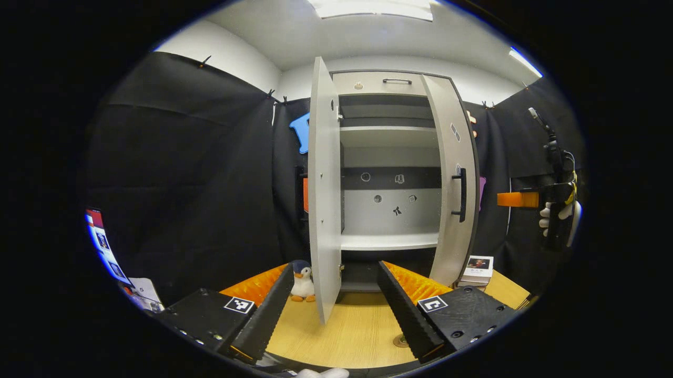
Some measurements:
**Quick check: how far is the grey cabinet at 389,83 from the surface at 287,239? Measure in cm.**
116.8 centimetres

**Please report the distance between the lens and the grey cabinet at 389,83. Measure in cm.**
46.6 centimetres

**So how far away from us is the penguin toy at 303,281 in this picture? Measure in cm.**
61.6 centimetres

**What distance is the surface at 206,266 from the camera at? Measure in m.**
0.580 metres

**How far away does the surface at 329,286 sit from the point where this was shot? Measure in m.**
0.342 metres

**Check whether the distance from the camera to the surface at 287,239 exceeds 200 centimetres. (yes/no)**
No

